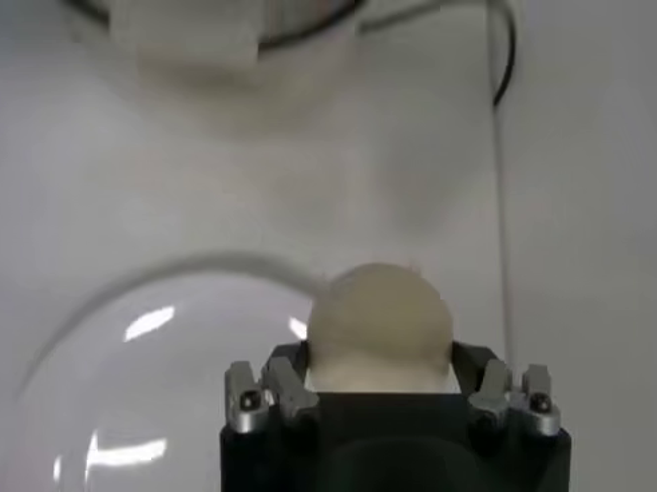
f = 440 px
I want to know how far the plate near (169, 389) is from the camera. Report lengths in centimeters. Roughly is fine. 39 cm
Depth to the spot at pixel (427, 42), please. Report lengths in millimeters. 504 mm
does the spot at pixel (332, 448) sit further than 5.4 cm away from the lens yes
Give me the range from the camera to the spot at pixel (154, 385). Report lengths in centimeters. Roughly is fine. 39 cm
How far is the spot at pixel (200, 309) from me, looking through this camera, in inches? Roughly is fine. 16 in
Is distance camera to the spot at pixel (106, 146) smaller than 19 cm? no
